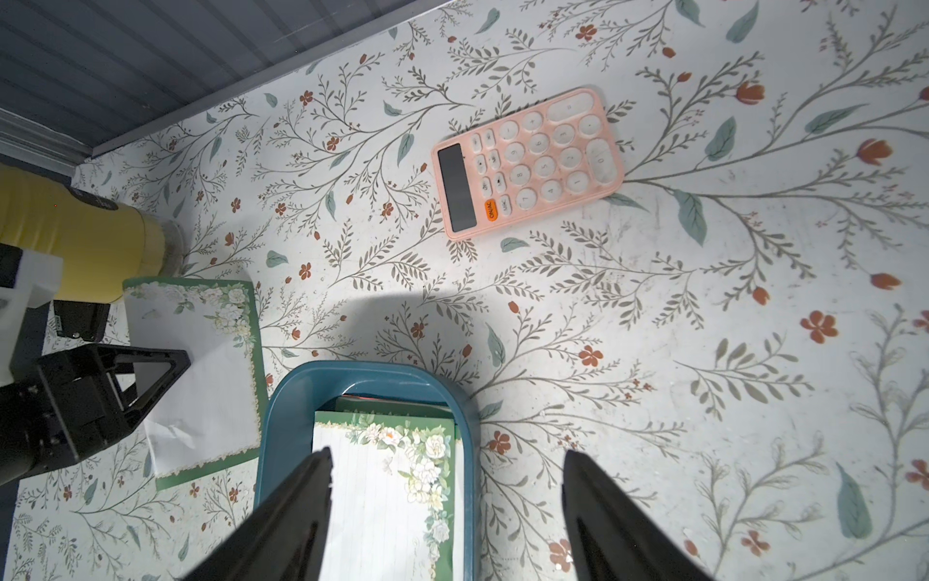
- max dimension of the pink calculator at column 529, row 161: 14.3 centimeters
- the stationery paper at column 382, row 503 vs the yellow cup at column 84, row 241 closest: the stationery paper
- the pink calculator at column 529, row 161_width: 8.7 centimeters
